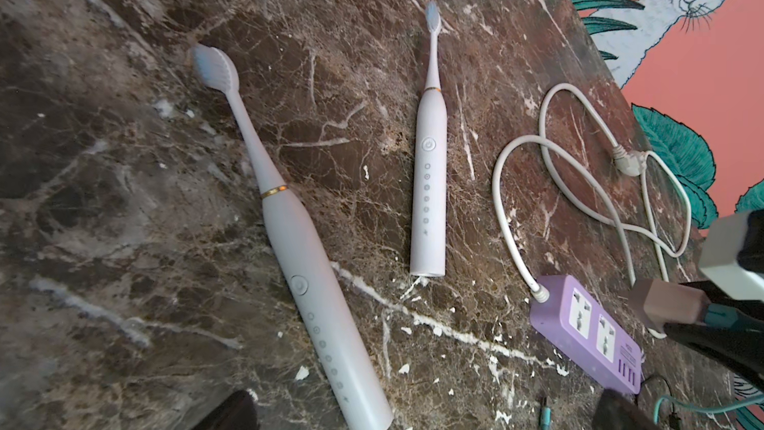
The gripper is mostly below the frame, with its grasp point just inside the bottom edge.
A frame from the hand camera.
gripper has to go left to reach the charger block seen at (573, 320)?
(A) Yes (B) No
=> (B) No
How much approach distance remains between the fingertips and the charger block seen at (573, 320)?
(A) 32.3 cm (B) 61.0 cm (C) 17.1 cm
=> (C) 17.1 cm
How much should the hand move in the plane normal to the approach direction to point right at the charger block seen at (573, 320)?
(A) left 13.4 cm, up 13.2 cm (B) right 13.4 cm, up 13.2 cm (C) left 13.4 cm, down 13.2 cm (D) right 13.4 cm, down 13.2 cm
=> (D) right 13.4 cm, down 13.2 cm
